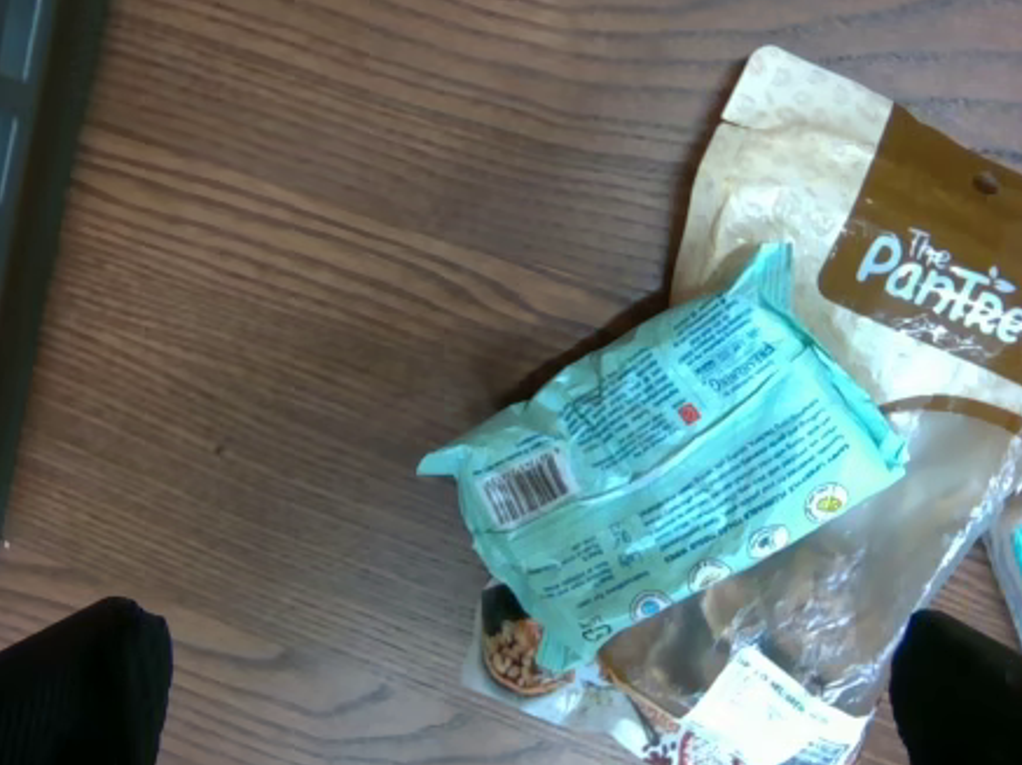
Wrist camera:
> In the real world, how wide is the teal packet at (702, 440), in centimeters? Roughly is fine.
About 7 centimeters.
